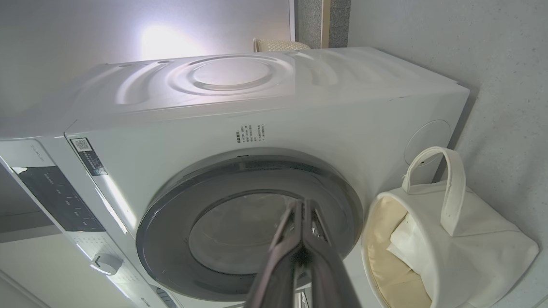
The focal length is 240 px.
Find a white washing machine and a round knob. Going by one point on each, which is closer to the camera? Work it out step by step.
White washing machine: at (164, 158), depth ~ 39.0 cm
Round knob: at (106, 262), depth ~ 52.6 cm
Depths: 39.0 < 52.6
Closer: white washing machine
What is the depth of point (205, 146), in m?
0.397
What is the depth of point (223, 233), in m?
0.567
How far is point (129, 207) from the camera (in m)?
0.429
